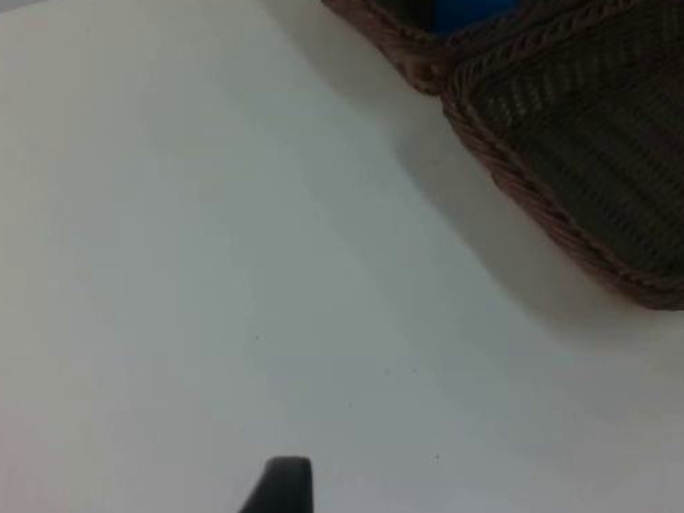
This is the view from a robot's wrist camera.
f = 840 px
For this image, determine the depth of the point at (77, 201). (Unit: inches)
20.5in
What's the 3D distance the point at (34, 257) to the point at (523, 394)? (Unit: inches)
11.5in
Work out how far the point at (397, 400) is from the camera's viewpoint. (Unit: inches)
17.4in
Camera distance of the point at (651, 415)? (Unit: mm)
437mm
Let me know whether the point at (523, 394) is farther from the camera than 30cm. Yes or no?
yes
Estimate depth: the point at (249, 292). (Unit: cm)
48.2cm
